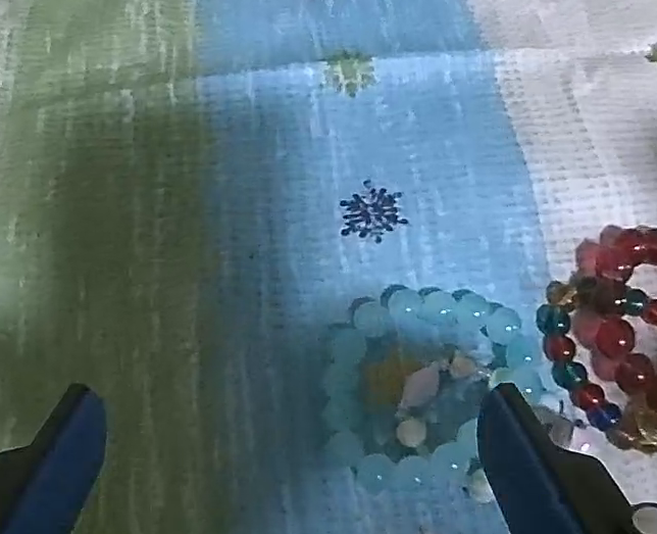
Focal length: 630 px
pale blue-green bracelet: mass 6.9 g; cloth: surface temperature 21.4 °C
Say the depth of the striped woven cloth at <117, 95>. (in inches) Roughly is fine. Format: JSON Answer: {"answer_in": 9}
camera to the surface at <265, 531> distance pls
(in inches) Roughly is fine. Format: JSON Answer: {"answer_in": 7}
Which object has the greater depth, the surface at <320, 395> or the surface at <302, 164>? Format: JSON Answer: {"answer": "surface at <302, 164>"}
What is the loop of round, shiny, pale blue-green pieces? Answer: It is a beaded bracelet.
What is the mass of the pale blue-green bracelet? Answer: 6.9 g
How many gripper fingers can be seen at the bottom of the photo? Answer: Two fingers
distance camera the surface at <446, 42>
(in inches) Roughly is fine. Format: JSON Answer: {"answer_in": 10}
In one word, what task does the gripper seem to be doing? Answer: Grasping
